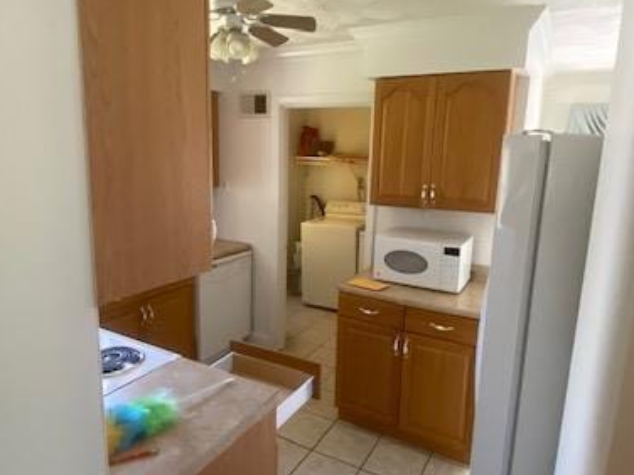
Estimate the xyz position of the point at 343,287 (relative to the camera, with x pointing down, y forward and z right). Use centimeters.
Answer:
(30, 249, 16)

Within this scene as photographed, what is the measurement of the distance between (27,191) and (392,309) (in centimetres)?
198

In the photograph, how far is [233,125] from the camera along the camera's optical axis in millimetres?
3521

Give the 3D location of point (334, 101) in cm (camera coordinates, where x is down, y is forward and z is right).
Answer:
(-101, 310, 14)

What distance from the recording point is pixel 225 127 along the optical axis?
3.55 m

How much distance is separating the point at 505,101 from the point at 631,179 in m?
1.94

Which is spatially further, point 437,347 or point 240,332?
point 240,332

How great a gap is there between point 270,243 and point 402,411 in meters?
1.71

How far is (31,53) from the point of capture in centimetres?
64

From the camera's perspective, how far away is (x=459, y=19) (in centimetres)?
228

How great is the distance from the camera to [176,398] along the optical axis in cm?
130

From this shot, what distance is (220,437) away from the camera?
1132 millimetres

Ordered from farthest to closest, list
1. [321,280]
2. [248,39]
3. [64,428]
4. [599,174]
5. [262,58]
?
1. [321,280]
2. [262,58]
3. [248,39]
4. [599,174]
5. [64,428]

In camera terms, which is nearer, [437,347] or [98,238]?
[98,238]

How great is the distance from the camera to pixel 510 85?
2205 mm

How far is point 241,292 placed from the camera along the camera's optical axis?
3525 millimetres

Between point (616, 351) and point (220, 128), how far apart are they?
11.3ft

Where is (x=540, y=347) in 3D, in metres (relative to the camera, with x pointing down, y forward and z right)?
(0.29, 1.10, 0.60)

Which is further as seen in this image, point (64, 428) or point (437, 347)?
point (437, 347)

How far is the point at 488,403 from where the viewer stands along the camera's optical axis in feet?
3.92

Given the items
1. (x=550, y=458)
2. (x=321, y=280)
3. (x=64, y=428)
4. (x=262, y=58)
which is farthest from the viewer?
(x=321, y=280)

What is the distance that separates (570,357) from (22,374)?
1194 mm

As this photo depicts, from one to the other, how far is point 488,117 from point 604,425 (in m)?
2.10
